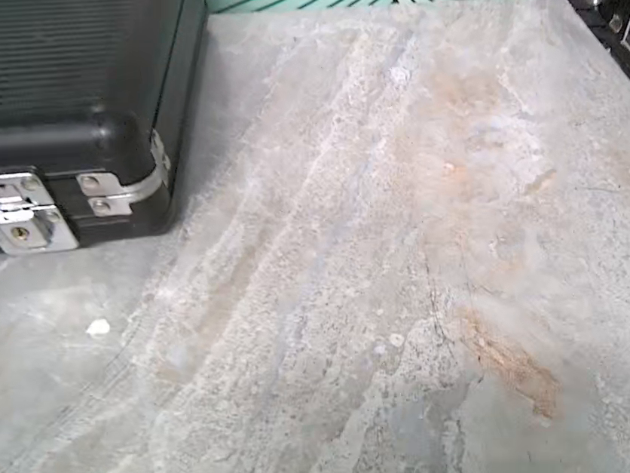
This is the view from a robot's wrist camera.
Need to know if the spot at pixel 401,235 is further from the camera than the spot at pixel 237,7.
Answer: no
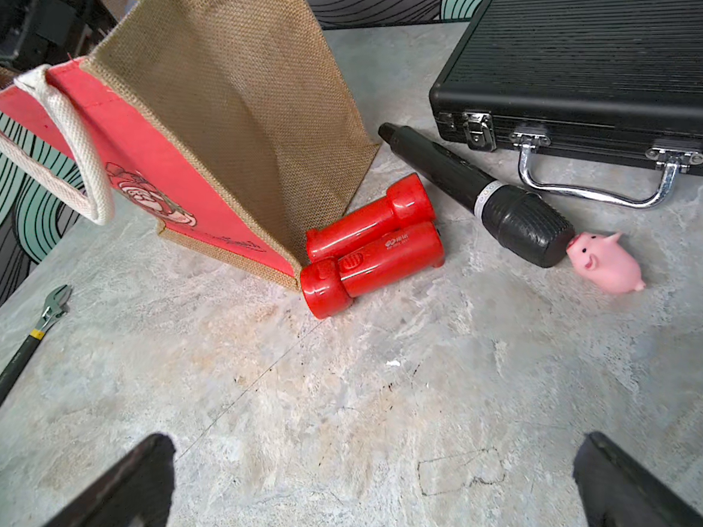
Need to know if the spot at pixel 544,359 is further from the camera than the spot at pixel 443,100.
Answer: no
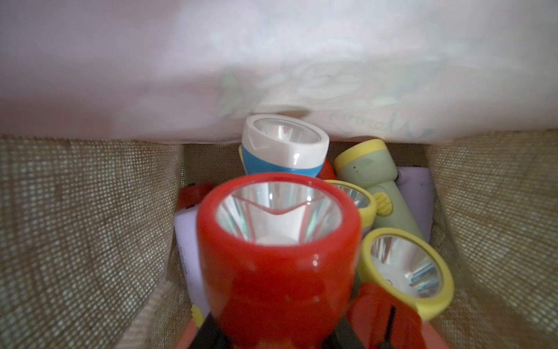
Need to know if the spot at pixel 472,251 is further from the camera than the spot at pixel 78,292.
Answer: yes
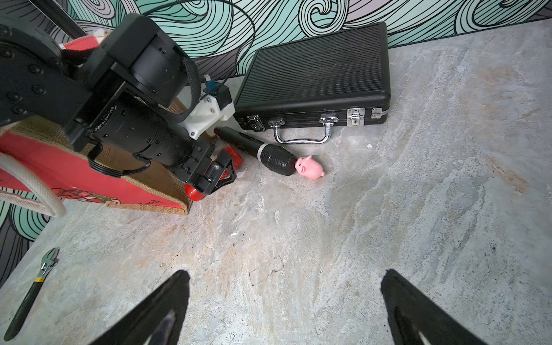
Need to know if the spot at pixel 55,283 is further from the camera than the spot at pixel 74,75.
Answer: yes
